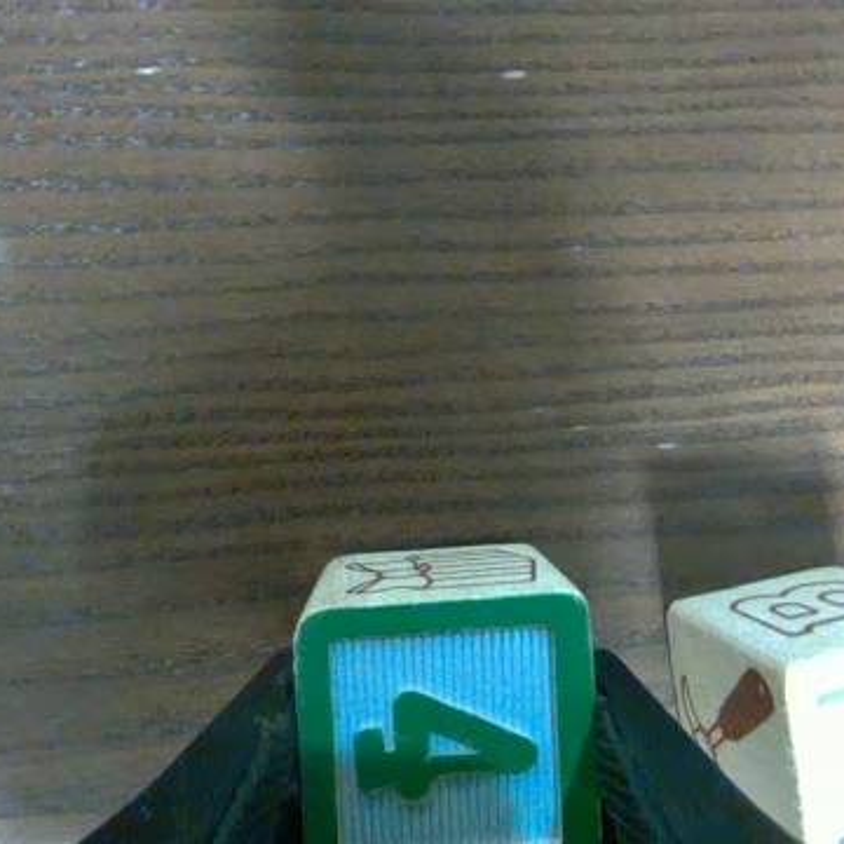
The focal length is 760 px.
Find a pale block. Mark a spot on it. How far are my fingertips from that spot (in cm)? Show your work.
Where the fingertips would meet: at (436, 693), depth ≈ 9.5 cm
Pale block: at (441, 648), depth ≈ 7.3 cm
Ahead = object depth - fingertip depth = 7.3 - 9.5 = -2.2 cm
Right of the fingertips ≈ 0.1 cm
Down from the fingertips ≈ -1.2 cm
Distance = √(ahead² + right² + down²) = √((-2.2)² + 0.1² + (-1.2)²) = 2.5 cm
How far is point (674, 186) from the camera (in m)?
0.11
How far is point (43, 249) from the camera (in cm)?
9.8
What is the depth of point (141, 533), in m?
0.10
